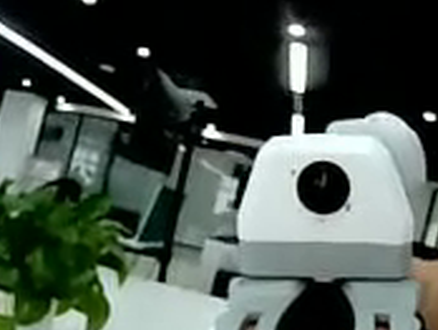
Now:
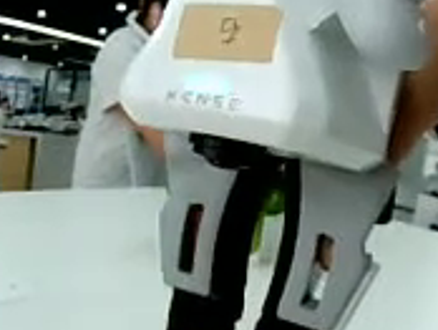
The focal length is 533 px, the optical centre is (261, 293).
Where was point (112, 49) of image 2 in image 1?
out of view
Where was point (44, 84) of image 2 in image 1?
out of view
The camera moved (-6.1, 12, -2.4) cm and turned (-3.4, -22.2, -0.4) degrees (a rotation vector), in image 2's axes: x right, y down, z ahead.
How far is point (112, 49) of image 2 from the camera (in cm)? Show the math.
Match in image 1: out of view, so can't triangulate
Estimated depth ~ 151.1 cm
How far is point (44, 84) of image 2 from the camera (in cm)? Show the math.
Match in image 1: out of view, so can't triangulate
Estimated depth ~ 489.4 cm
